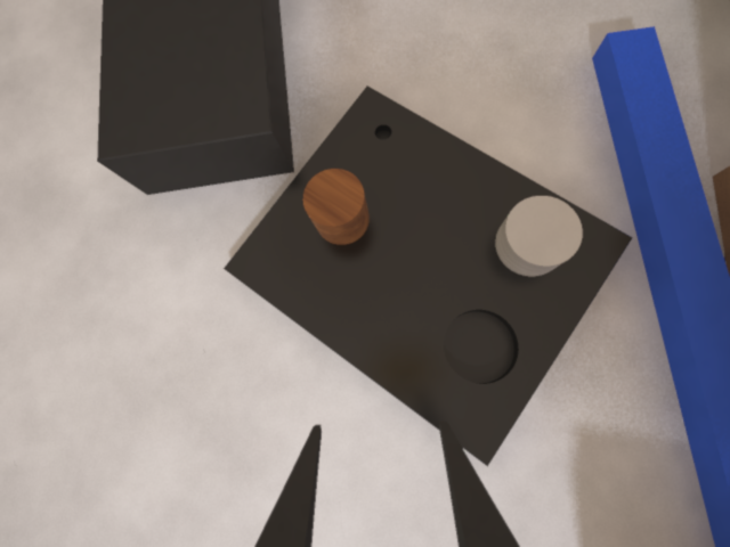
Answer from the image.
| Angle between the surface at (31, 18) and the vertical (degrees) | 90 degrees |
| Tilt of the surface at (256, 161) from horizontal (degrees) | 90 degrees |
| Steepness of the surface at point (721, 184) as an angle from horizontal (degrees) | 90 degrees |
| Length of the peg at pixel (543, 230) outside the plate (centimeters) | 2 centimetres |
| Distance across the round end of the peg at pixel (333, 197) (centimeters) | 3 centimetres |
